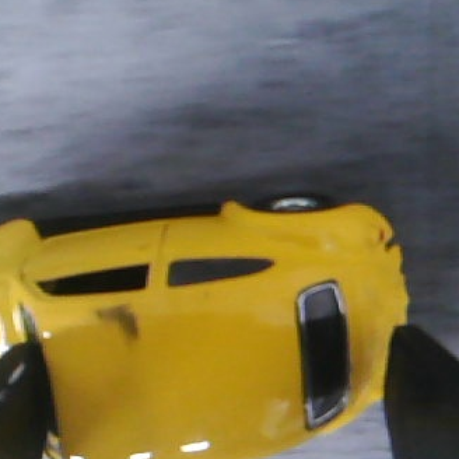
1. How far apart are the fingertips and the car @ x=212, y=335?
14 mm.
